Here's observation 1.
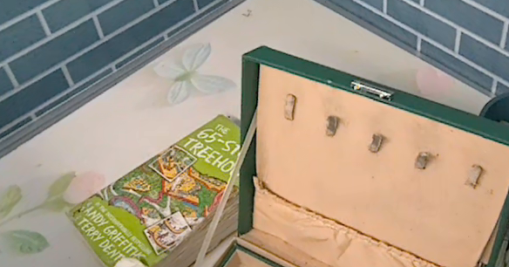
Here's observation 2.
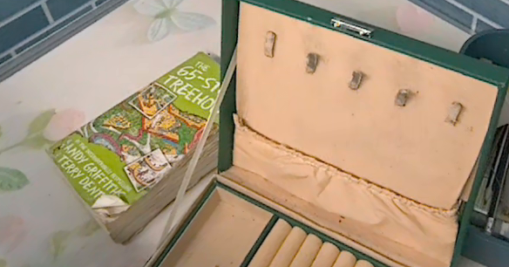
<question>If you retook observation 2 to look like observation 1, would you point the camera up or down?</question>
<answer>up</answer>
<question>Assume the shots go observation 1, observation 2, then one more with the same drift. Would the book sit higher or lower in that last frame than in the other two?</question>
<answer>higher</answer>
